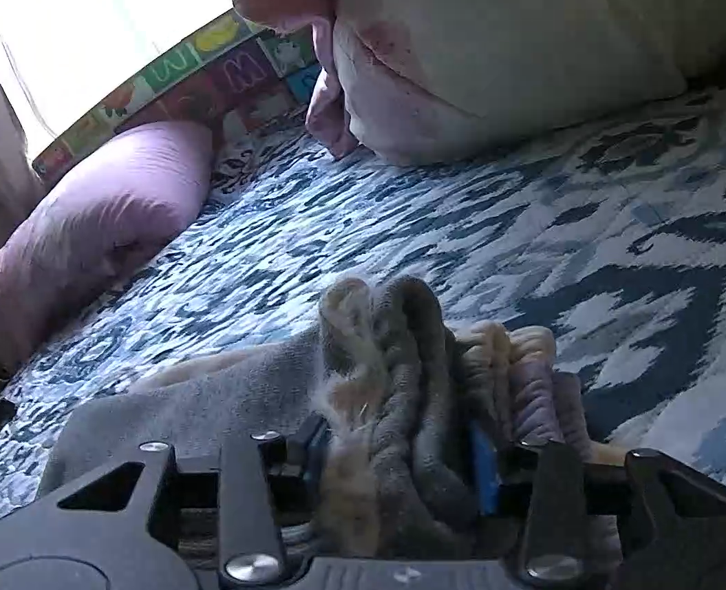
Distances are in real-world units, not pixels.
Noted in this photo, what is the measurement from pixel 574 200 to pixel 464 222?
0.096 meters

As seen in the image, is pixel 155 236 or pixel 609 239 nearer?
pixel 609 239

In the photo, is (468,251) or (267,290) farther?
(267,290)

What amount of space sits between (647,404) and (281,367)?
0.143 m

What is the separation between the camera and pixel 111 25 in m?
1.234

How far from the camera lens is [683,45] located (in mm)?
327

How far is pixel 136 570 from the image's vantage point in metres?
0.053

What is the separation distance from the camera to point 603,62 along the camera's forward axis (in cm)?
36.5

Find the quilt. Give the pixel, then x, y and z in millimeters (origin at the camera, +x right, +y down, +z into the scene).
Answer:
[548, 219], at (130, -54, 340)

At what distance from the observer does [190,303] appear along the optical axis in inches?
24.05

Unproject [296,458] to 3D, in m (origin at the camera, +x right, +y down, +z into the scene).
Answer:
(-0.014, 0.033, 0.100)

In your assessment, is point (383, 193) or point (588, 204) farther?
point (383, 193)

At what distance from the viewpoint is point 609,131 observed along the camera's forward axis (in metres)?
0.405

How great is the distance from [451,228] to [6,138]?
5.185ft

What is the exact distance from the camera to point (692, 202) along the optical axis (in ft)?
0.864

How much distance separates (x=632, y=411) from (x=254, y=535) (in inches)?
6.71

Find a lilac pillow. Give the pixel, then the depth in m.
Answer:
[101, 219], 0.922 m

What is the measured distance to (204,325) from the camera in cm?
51.7

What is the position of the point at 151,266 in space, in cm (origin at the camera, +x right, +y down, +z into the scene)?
(-39.7, -5.3, 89.9)

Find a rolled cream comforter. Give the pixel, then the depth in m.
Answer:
[548, 40], 0.364 m
